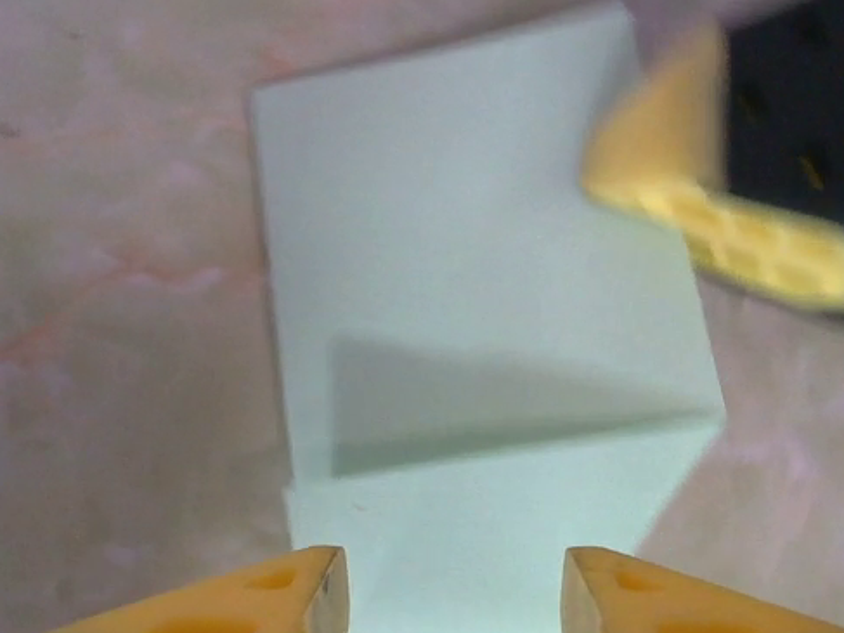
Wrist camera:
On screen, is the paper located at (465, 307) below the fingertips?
No.
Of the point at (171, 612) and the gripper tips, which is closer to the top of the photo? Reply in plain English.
The gripper tips are nearer the top of the photo than the point at (171, 612).
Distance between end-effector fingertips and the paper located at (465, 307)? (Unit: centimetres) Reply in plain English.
That's about 7.5 cm.
